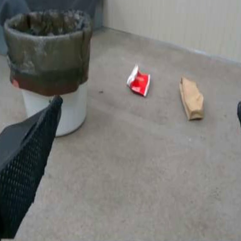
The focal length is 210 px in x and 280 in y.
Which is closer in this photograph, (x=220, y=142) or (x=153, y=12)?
(x=220, y=142)

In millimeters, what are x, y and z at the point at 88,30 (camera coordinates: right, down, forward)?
(-97, -208, 642)

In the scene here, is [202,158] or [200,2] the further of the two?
[200,2]

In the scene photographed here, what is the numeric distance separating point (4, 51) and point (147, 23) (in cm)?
94.4

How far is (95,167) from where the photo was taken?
624 millimetres

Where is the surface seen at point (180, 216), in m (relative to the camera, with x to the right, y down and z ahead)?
(0.150, 0.179, 0.514)

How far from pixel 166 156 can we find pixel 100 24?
1.238m

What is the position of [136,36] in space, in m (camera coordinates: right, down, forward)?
(0.130, -0.483, 1.573)

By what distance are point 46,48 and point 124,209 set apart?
1.232 feet

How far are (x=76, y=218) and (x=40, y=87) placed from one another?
0.943 ft

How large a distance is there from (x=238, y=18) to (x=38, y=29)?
3.794 ft

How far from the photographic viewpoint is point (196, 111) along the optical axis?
79.7cm

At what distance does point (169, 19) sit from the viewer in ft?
4.688

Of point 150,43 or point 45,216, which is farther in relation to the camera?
point 150,43

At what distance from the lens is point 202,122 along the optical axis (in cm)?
80.9

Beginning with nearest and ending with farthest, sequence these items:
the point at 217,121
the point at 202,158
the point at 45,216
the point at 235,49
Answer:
the point at 45,216 < the point at 202,158 < the point at 217,121 < the point at 235,49

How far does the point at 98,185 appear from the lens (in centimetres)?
57.8

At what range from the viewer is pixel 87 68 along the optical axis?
27.65 inches

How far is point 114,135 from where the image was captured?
73.4 cm

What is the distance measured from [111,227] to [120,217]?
2.8 cm

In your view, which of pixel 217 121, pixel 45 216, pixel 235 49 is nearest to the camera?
pixel 45 216

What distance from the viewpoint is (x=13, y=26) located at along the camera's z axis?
66.0 cm

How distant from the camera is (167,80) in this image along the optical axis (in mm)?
1063
